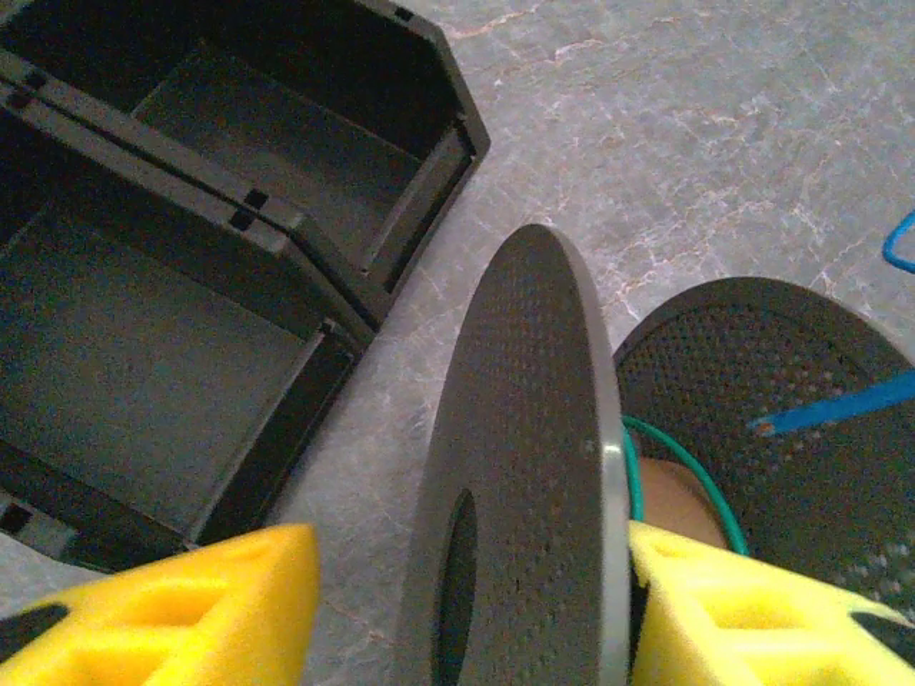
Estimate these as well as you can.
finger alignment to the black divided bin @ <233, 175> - 8 cm left, 4 cm up
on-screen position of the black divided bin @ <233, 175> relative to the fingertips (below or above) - Above
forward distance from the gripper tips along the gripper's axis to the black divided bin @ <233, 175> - 14 cm
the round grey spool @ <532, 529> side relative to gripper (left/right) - Right
